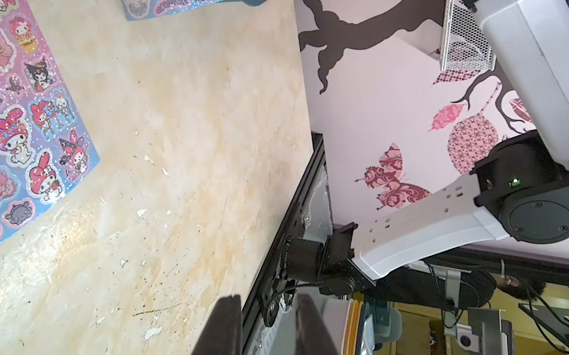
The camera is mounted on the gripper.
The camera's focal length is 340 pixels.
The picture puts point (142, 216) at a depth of 28.6 cm.
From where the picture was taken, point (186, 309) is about 35.9 cm away.
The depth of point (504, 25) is 26.3 cm.
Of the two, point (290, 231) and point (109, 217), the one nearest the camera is point (109, 217).
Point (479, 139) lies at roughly 72.0 cm from the camera.
